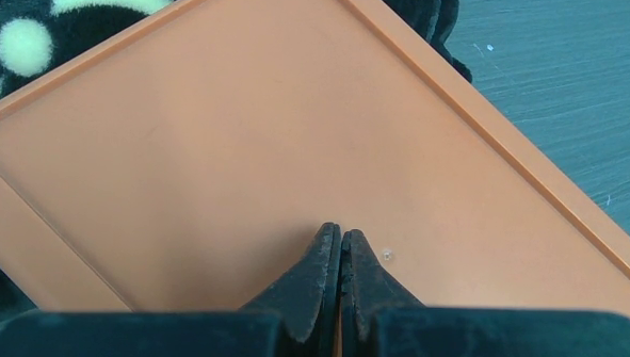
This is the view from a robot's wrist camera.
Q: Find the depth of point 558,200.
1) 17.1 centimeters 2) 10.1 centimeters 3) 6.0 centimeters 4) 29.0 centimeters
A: 1
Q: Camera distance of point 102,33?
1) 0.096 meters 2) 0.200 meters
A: 2
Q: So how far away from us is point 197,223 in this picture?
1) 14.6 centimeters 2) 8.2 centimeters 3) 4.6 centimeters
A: 1
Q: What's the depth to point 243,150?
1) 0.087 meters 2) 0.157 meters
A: 2
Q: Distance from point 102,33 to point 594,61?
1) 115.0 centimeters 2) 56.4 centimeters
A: 2
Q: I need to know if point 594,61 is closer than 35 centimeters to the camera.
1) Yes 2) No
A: 2
